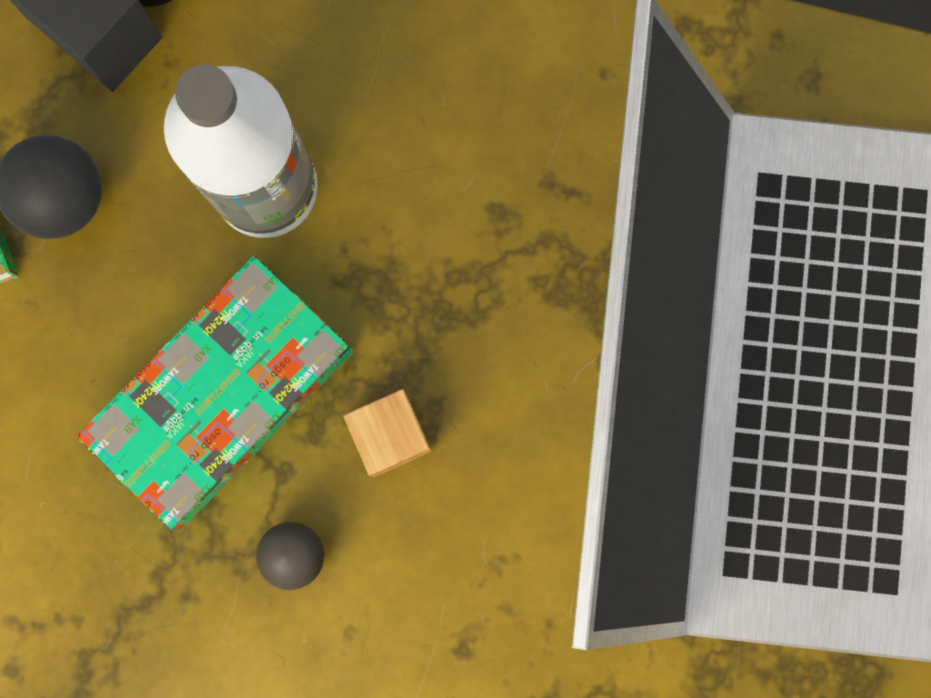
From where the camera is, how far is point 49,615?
36.55 inches

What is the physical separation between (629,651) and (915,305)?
28.9cm

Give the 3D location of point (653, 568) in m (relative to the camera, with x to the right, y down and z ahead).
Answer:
(0.108, 0.126, 0.827)

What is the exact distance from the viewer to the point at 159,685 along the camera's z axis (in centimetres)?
92.3

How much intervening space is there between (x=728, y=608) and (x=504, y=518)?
0.153 m

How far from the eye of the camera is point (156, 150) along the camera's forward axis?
3.158 ft

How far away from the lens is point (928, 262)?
36.90 inches

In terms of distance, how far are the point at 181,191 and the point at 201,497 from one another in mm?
208

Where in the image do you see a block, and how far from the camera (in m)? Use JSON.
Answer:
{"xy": [386, 433], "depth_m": 0.899}

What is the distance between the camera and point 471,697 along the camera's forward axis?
92.0 cm

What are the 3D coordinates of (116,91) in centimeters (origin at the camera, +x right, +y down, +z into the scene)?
(-23.4, -17.3, 96.8)

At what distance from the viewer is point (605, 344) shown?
0.740 meters

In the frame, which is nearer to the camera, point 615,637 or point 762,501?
point 615,637

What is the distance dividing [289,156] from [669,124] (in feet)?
0.714

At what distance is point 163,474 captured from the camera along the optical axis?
902 millimetres

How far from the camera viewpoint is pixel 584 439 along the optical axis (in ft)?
3.078

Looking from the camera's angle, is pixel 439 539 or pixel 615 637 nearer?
pixel 615 637

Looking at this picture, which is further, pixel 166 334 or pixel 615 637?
pixel 166 334
